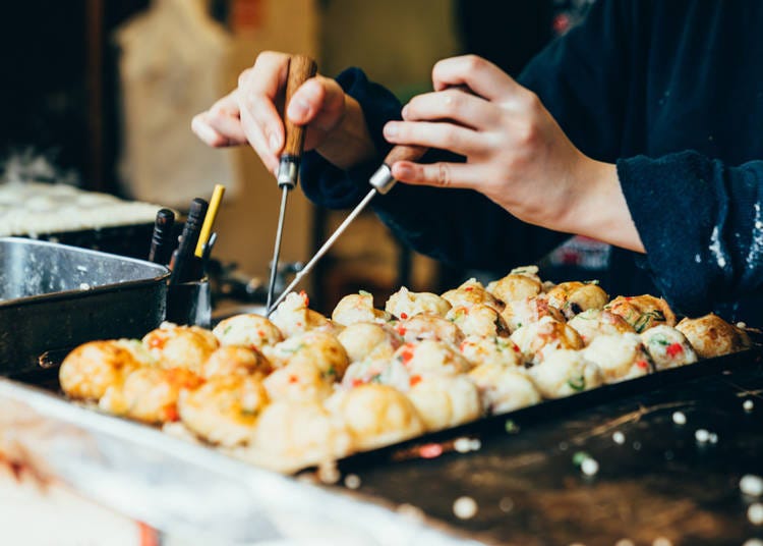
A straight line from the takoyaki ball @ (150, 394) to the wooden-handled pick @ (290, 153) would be 21 cm long.
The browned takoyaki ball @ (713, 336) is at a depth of 78 cm.
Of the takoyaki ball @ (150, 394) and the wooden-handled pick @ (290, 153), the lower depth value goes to the takoyaki ball.
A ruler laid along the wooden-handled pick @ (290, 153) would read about 15 cm.
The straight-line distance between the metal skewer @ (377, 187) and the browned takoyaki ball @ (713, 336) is 21 cm.
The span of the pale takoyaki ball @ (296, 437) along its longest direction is 5 cm.
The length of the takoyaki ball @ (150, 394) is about 5 cm.
